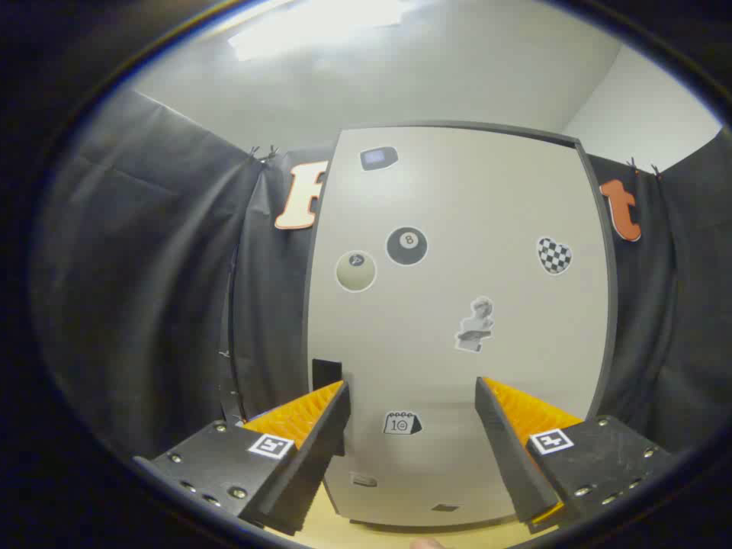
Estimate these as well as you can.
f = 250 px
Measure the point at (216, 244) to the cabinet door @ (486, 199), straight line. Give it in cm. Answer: 78.5 cm
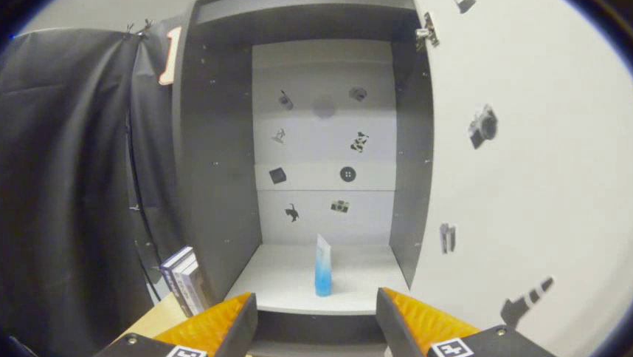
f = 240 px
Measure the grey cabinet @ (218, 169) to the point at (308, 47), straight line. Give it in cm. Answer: 43.0 cm
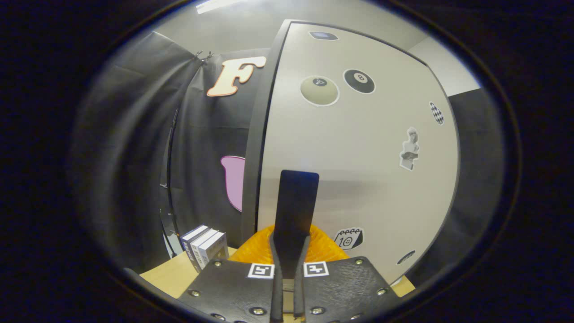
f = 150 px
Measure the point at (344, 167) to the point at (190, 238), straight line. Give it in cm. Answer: 39.2 cm
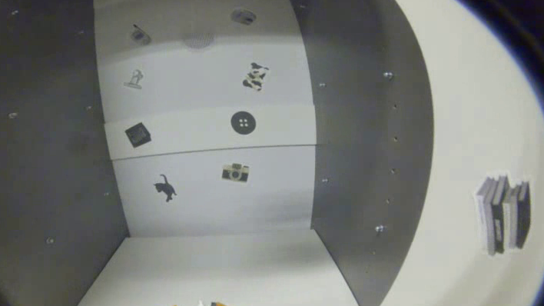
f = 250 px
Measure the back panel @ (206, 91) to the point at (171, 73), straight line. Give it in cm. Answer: 6.8 cm
